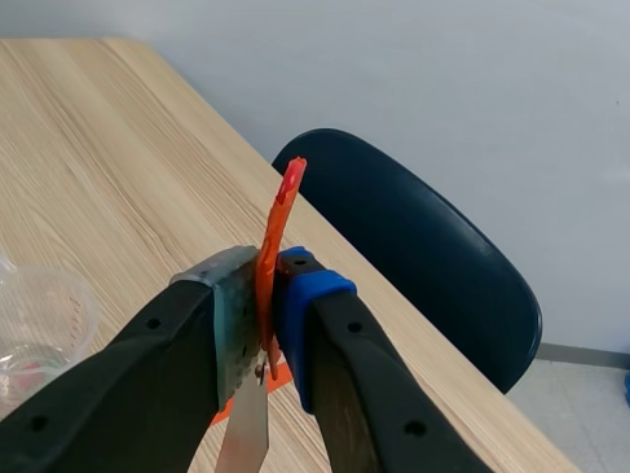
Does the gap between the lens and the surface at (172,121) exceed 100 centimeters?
No
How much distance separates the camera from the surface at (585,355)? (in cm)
170.7 centimeters
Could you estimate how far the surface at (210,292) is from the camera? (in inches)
3.9 inches
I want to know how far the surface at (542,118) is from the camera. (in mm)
1055 millimeters
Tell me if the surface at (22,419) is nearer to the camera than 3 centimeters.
No
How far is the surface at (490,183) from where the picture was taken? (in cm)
116.4 centimeters
